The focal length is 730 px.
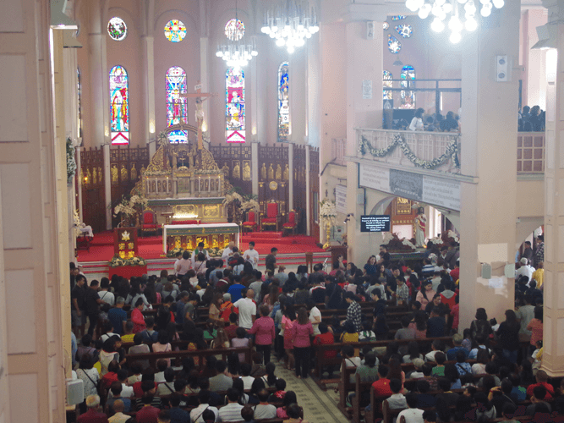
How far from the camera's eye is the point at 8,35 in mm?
5069

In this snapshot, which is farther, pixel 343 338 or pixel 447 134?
pixel 447 134

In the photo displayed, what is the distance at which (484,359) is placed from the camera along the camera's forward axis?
29.9 feet

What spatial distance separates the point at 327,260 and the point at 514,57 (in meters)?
9.91

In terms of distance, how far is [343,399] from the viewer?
31.9 ft

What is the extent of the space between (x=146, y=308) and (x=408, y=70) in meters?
17.0

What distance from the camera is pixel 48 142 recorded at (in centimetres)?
601

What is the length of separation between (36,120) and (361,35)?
1482cm

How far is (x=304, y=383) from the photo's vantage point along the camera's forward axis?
1107 cm

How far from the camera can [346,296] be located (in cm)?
1142

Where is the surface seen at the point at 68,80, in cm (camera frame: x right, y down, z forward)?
(-651, -399, 2210)

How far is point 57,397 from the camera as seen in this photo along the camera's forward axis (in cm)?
672

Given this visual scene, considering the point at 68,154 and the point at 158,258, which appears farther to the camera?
the point at 158,258

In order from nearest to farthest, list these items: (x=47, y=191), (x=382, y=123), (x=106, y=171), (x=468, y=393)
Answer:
1. (x=47, y=191)
2. (x=468, y=393)
3. (x=382, y=123)
4. (x=106, y=171)

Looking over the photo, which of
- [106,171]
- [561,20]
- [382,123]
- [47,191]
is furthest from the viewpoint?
[106,171]

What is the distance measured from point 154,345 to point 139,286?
122 inches

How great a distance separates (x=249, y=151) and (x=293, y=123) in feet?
7.96

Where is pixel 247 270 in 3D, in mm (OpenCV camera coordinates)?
(-667, 1129, 13933)

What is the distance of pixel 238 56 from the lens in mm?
21882

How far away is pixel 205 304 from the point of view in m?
12.9

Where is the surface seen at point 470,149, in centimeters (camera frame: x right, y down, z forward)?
(326, -108, 1257)

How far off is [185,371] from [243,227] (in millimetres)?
16283

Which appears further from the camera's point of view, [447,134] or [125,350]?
[447,134]
